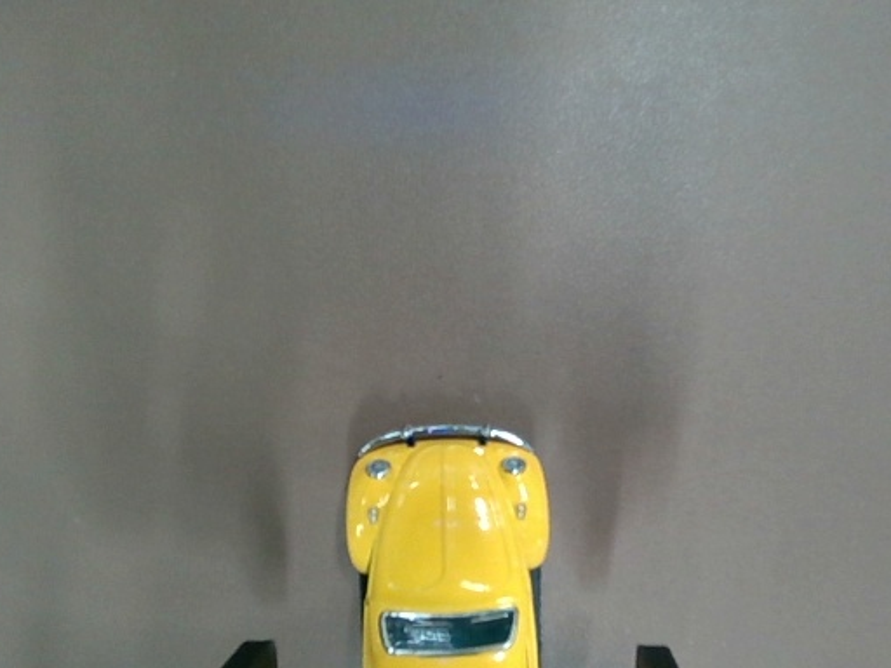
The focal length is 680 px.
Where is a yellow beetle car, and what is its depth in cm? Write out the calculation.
Position in the image: (446, 514)
Edge pixels: (362, 629), (538, 629)
Span in the image = 538 − 362 = 176 px
True span ≈ 3.8 cm
Distance from the camera = focal length × true span ÷ span in the image = 680 × 3.8 ÷ 176 = 14.7 cm
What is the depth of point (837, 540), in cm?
17.6
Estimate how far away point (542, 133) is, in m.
0.16
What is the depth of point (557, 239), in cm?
15.9
